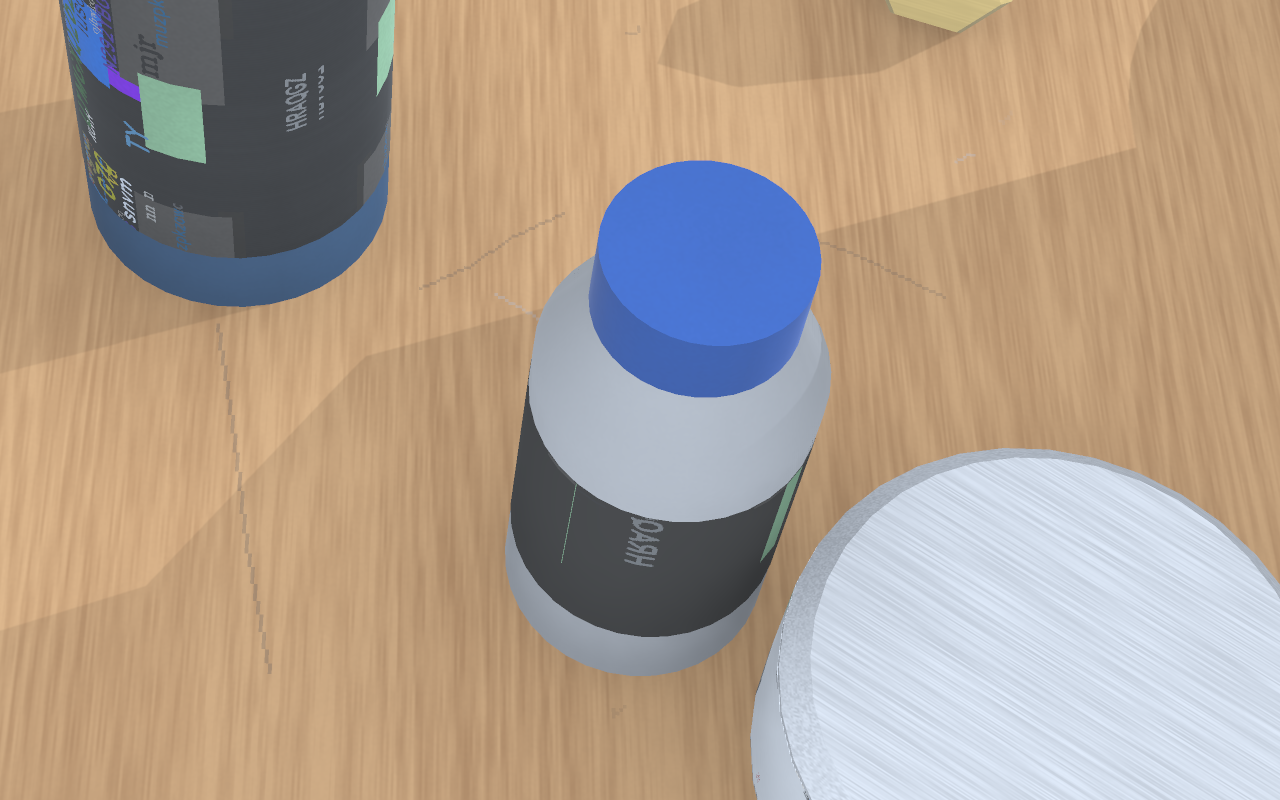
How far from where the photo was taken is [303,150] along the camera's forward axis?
1.188ft

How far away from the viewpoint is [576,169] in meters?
0.42

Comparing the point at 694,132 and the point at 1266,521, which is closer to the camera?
the point at 1266,521

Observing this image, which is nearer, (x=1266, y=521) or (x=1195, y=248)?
(x=1266, y=521)

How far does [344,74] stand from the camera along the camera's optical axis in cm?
35.3

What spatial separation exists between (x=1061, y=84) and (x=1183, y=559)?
127 millimetres

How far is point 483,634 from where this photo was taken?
0.37 m

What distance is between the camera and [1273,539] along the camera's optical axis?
39.4 centimetres

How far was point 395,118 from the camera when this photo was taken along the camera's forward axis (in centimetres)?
41.9

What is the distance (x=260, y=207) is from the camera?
37.0cm

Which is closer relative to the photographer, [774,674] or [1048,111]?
[774,674]

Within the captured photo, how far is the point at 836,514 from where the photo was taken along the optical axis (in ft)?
1.27

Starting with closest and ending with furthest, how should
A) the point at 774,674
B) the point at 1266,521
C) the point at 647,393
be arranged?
the point at 647,393 → the point at 774,674 → the point at 1266,521

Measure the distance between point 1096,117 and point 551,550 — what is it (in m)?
0.16

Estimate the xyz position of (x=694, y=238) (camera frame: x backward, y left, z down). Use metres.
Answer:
(-0.303, -0.007, -0.022)

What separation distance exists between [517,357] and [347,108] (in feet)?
0.19

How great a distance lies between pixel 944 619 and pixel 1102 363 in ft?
0.29

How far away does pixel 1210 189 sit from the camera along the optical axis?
1.420ft

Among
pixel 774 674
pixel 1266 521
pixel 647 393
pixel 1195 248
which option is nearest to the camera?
pixel 647 393

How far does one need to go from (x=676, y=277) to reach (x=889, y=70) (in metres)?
0.15

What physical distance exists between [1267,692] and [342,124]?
0.17 meters

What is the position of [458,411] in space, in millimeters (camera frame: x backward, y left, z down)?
(-388, 31, 2)

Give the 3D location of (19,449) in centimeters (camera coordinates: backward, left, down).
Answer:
(-37.5, 10.2, 0.8)
